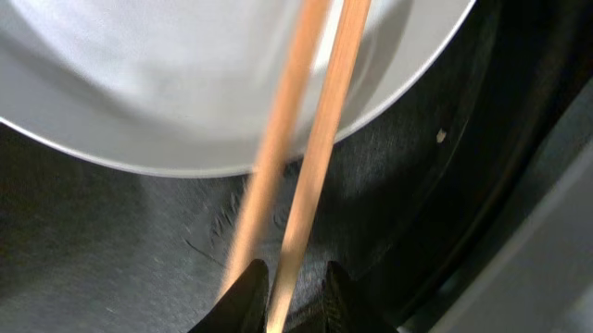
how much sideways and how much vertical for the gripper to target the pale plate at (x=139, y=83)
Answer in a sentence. Correction is 5.9 cm to the left and 5.2 cm up.
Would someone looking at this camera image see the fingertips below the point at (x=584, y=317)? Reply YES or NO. NO.
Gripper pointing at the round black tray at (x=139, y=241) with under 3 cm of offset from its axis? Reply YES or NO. NO
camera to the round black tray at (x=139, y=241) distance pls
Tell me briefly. Somewhere near 12.8 cm.
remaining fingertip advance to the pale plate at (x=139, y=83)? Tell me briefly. Looks like 4.4 cm.
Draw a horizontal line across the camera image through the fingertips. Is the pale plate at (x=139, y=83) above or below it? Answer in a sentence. In the camera image, the pale plate at (x=139, y=83) is above the fingertips.
